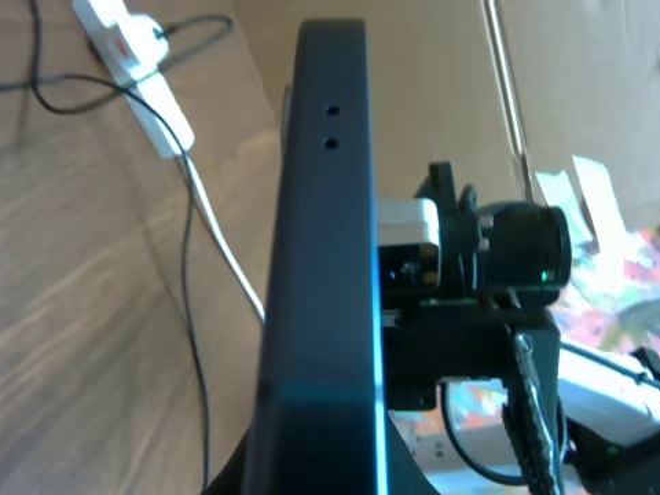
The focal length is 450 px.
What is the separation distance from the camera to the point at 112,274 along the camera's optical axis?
0.416 metres

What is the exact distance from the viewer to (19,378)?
312 millimetres

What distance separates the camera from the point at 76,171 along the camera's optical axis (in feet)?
1.327

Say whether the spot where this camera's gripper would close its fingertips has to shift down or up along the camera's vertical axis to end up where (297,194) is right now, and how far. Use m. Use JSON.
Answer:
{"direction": "up", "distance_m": 0.043}

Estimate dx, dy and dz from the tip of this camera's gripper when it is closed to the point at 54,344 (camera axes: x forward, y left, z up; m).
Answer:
(0.249, 0.214, -0.044)

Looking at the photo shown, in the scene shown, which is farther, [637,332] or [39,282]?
[637,332]

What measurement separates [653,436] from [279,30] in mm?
829

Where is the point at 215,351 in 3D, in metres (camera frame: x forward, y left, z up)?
(0.540, 0.141, -0.127)

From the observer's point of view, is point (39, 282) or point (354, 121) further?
point (39, 282)

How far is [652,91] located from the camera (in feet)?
2.643

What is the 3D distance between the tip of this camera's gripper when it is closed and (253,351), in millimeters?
548

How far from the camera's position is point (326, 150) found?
3.25 inches

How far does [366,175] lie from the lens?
8.0 cm

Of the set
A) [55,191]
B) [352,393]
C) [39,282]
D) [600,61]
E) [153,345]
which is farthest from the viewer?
[600,61]

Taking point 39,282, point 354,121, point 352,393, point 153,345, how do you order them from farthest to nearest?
point 153,345, point 39,282, point 354,121, point 352,393

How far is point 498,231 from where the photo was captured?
0.282 meters

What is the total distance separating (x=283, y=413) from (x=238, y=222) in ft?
2.048

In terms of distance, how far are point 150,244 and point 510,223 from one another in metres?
0.363

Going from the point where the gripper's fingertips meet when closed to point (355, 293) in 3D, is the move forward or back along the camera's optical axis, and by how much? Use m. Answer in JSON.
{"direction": "back", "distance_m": 0.027}

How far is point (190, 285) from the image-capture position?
52.3 cm

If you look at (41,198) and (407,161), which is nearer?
(41,198)

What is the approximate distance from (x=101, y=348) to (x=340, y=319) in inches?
15.16

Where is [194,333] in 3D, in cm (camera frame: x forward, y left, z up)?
(51.1, 15.7, -10.0)

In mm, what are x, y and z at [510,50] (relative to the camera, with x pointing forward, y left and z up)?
(808, -321, 351)

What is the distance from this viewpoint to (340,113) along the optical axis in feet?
0.285

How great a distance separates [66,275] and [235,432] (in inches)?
11.20

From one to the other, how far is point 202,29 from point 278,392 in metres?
0.769
